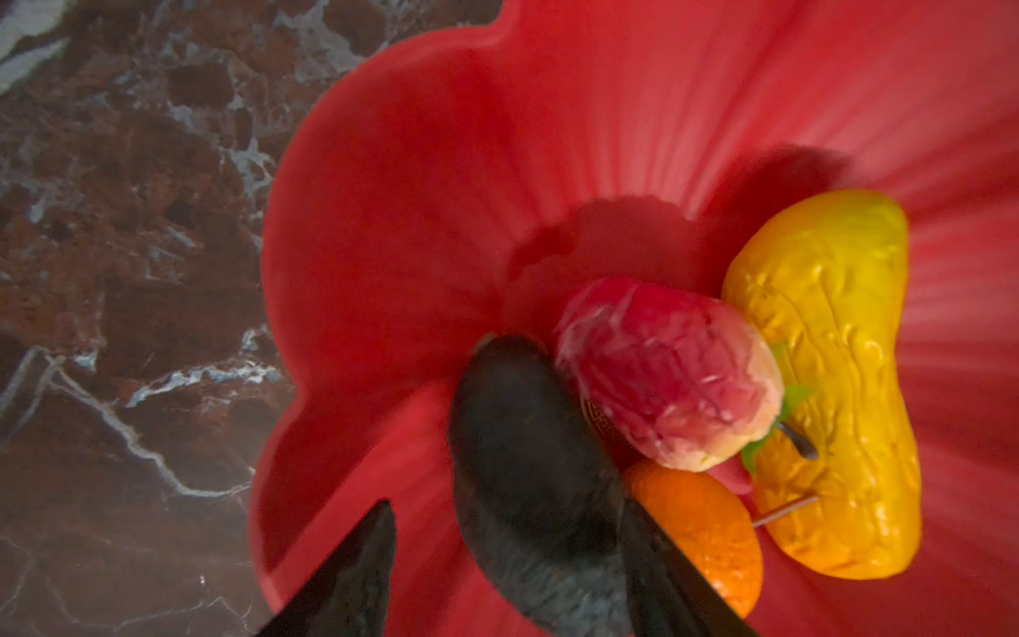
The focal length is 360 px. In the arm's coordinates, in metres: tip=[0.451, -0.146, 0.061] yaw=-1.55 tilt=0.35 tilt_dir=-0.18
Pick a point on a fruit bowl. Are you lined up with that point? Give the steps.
Fruit bowl: pixel (560, 147)
Spot straight below the gripper: (504, 520)
Offset right in the picture ≈ 0.020 m
Offset up in the picture ≈ 0.097 m
Picture right, in the arm's axes = (cos(yaw), sin(yaw)) = (cos(-1.55), sin(-1.55)) = (0.021, -1.000)
Picture up, in the arm's axes = (-sin(yaw), cos(yaw)) = (1.000, 0.021)
Move = offset right * picture right + offset up * picture up = 0.020 * (0.021, -1.000) + 0.097 * (1.000, 0.021) = (0.097, -0.018) m
New position = tip + move = (0.451, -0.146) + (0.097, -0.018) = (0.548, -0.164) m
Length of the move = sqrt(0.097^2 + (-0.018)^2) = 0.099 m
Lined up (within 0.02 m)? 0.099 >= 0.02, so no
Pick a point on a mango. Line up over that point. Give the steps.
Mango: pixel (815, 280)
Spot straight below the gripper: (504, 520)
Offset right in the picture ≈ 0.091 m
Offset up in the picture ≈ 0.059 m
Picture right, in the arm's axes = (cos(yaw), sin(yaw)) = (cos(-1.55), sin(-1.55)) = (0.021, -1.000)
Picture up, in the arm's axes = (-sin(yaw), cos(yaw)) = (1.000, 0.021)
Move = offset right * picture right + offset up * picture up = 0.091 * (0.021, -1.000) + 0.059 * (1.000, 0.021) = (0.061, -0.090) m
New position = tip + move = (0.451, -0.146) + (0.061, -0.090) = (0.512, -0.236) m
Length of the move = sqrt(0.061^2 + (-0.090)^2) = 0.109 m
Already lined up (within 0.02 m)? 0.109 >= 0.02, so no
